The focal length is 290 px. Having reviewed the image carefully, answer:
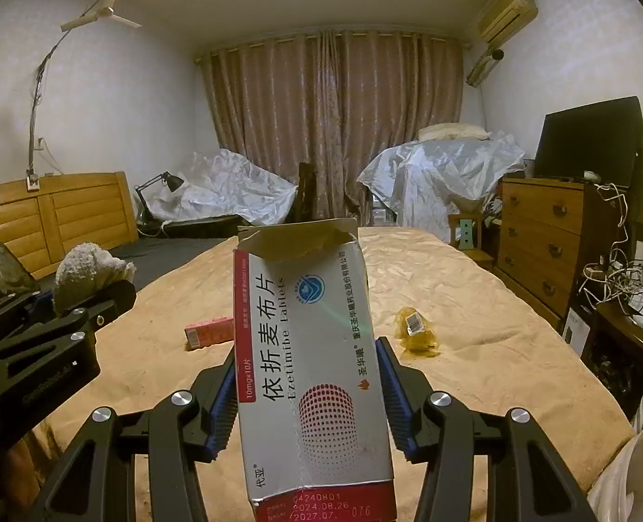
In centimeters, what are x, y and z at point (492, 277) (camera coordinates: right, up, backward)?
(47.2, -4.2, -68.1)

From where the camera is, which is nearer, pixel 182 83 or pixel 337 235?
pixel 337 235

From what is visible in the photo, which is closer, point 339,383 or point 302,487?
point 302,487

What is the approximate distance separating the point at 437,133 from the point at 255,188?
65.26 inches

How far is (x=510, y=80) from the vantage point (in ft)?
5.221

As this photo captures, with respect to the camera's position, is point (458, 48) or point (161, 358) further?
point (458, 48)

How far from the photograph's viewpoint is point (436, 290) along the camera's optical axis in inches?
25.70

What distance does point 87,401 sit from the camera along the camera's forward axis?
0.936 feet

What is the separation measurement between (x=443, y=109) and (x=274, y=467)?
2.983 metres

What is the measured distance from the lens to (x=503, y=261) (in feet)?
5.047

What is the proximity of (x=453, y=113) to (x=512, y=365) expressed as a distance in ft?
8.991

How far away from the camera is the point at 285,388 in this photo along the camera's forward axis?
9.2 centimetres

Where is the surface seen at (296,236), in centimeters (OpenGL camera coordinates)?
(-1.1, 1.0, -12.0)

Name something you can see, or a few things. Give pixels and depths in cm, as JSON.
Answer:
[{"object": "bed", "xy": [474, 325], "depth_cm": 46.7}]

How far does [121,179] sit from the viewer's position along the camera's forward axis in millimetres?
1536

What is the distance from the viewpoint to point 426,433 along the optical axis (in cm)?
6.4

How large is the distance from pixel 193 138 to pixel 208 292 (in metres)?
2.404

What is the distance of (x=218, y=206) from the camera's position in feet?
6.574
